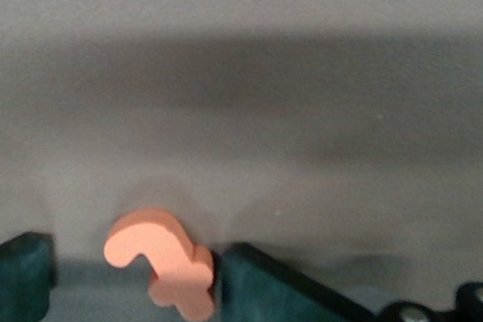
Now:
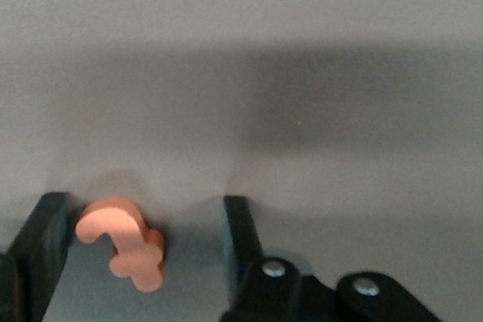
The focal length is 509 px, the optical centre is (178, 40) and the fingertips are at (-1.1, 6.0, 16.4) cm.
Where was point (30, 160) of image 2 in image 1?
[49, 163]
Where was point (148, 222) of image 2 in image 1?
[193, 238]
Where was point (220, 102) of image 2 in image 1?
[279, 91]
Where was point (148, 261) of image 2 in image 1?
[195, 285]
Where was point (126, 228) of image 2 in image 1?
[165, 246]
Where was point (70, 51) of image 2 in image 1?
[96, 29]
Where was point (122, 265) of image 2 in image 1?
[164, 291]
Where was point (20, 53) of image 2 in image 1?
[36, 31]
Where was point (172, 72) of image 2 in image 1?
[221, 54]
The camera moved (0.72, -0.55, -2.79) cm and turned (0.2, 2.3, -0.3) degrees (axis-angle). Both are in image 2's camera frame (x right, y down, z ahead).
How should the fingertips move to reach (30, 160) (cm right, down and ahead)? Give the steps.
In image 1: (49, 163)
Lens distortion: small
With the camera's turn undone = (49, 163) rotated by (-0.2, -2.3, 0.3) degrees = (26, 166)
Disparity in y = 166 - 160 = 6 px, too small to triangulate
Estimated depth: about 15.3 cm
Right of the camera = (x - centre x) * depth / focal length = (30 - 178) * 15.3 / 509 = -4.4 cm
Down from the camera = (y - centre y) * depth / focal length = (160 - 40) * 15.3 / 509 = 3.6 cm
Offset = (right, down, depth) - fingertips = (-4.4, 3.6, 15.3) - (-1.1, 6.0, 16.4) = (-3.3, -2.4, -1.1) cm
Is that point where the fingertips would close? no
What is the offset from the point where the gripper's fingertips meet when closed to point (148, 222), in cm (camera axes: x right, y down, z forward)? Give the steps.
In image 1: (193, 238)
Lens distortion: small
With the camera's turn undone = (193, 238) rotated by (-0.2, -2.3, 0.3) degrees = (172, 240)
Disparity in x = 172 - 148 = 24 px
Pixels from centre = 172 - 178 = -6 px
Depth = (focal length * move right - pixels from centre * move ahead) / disparity = (509 * 0.72 - (-6) * (-2.79)) / 24 = (366.48 - 16.74) / 24 = 349.74 / 24 = 14.6 cm
Right of the camera = (x - centre x) * depth / focal length = (148 - 178) * 14.6 / 509 = -0.9 cm
Down from the camera = (y - centre y) * depth / focal length = (222 - 40) * 14.6 / 509 = 5.2 cm
Offset = (right, down, depth) - fingertips = (-0.9, 5.2, 14.6) - (-1.1, 6.0, 16.4) = (0.2, -0.8, -1.8) cm
Is that point where the fingertips would close? yes
